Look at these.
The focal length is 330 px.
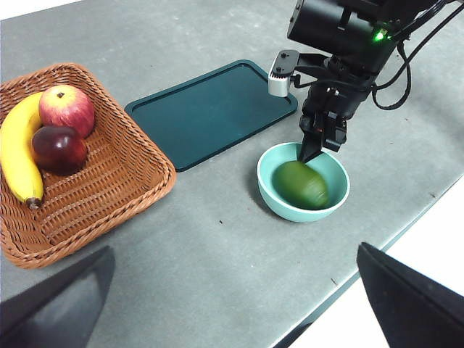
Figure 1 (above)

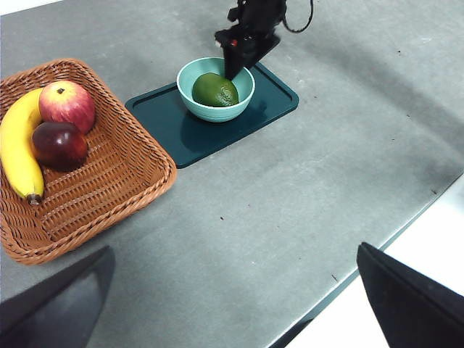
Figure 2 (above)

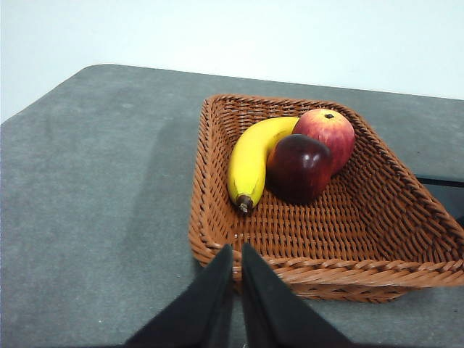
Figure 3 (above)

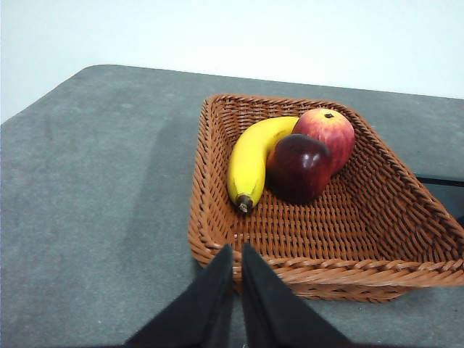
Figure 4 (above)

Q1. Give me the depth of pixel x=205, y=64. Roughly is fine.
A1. ~70 centimeters

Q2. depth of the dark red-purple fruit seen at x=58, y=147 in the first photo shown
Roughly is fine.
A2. ~41 centimeters

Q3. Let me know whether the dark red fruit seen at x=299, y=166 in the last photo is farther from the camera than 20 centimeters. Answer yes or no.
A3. yes

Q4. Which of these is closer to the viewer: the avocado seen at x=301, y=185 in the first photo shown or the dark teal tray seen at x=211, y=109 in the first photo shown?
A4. the avocado

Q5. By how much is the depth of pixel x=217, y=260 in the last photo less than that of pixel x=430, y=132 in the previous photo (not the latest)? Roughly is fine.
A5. 45 centimeters

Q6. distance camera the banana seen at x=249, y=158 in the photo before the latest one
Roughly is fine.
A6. ~32 centimeters

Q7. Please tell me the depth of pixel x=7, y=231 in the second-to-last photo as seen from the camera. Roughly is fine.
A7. ~28 centimeters

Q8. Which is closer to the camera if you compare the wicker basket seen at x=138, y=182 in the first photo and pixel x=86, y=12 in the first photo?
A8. the wicker basket seen at x=138, y=182 in the first photo

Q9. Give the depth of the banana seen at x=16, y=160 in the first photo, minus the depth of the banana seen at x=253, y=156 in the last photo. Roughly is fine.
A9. 9 centimeters

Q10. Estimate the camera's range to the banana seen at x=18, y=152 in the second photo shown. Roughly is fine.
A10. ~41 centimeters

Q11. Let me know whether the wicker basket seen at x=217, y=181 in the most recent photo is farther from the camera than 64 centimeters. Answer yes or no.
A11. no

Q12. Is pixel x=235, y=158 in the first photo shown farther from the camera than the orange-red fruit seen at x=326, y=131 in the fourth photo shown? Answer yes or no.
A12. yes

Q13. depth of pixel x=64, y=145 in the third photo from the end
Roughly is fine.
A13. ~41 centimeters

